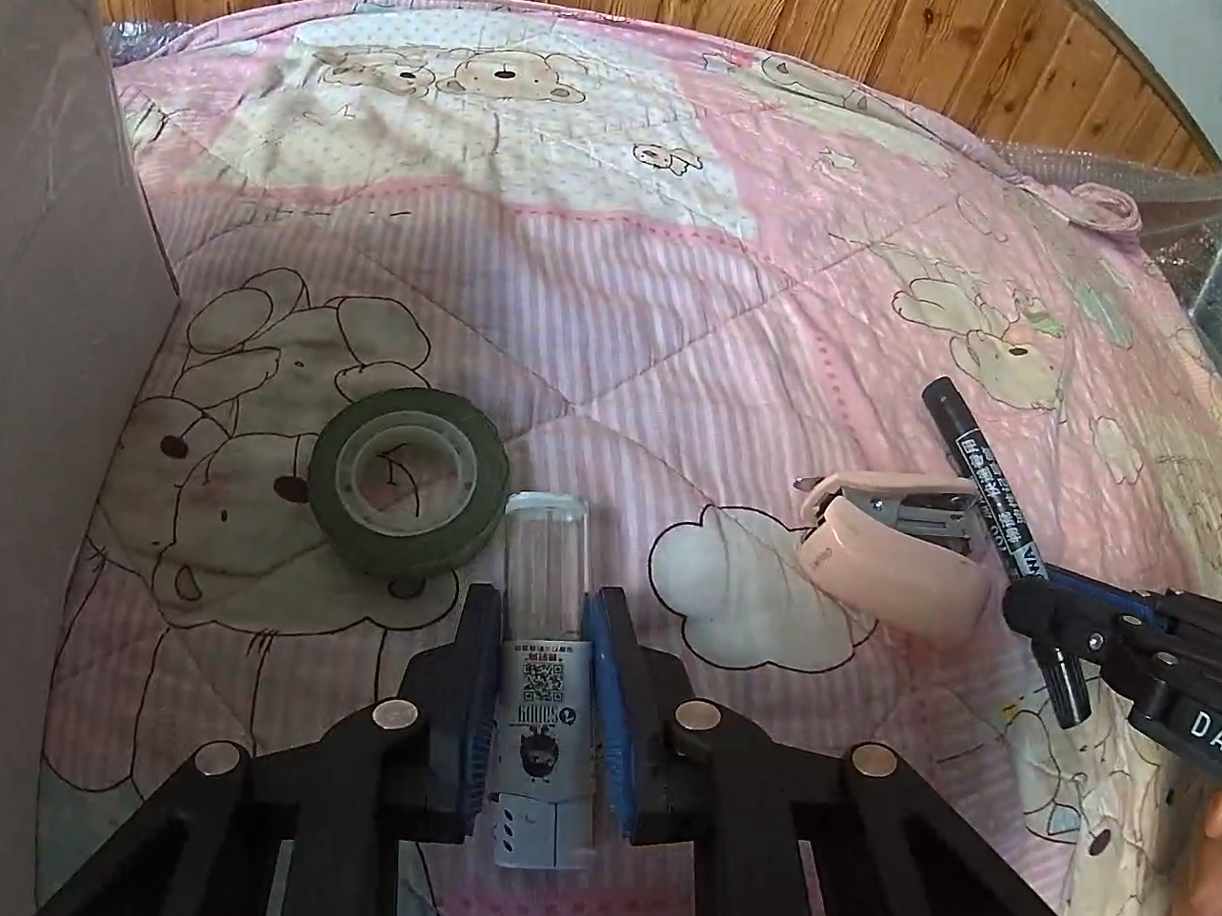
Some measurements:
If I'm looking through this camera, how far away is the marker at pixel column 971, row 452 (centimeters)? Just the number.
16.5

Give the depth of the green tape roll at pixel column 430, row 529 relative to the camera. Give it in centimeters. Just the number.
12.9

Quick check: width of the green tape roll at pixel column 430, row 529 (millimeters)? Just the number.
48

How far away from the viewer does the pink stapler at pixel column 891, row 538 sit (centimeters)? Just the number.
12.7

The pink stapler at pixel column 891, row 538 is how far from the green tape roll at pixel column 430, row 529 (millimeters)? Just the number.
112

